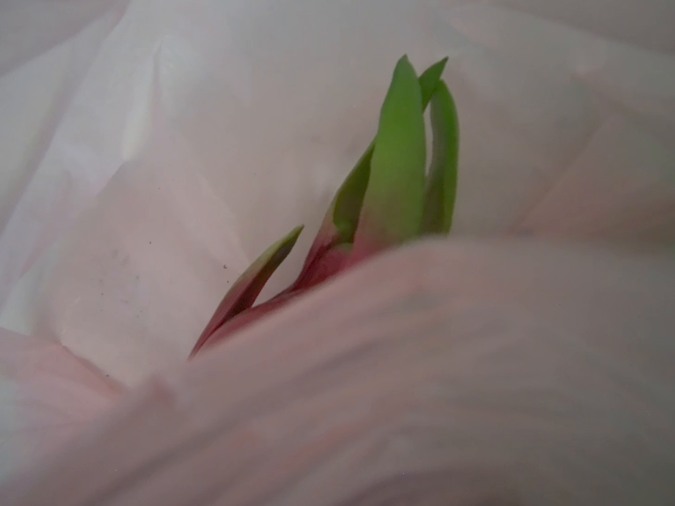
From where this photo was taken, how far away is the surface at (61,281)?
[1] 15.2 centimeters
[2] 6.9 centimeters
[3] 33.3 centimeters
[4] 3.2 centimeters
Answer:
1
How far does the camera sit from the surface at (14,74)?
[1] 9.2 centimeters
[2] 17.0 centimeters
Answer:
2
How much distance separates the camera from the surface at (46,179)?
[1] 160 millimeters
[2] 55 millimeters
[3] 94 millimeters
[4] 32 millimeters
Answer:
1
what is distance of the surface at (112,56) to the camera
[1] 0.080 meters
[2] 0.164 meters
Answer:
2
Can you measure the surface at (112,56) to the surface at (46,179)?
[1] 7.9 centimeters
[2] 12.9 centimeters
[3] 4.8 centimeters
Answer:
1
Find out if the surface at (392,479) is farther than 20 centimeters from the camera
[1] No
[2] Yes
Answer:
1
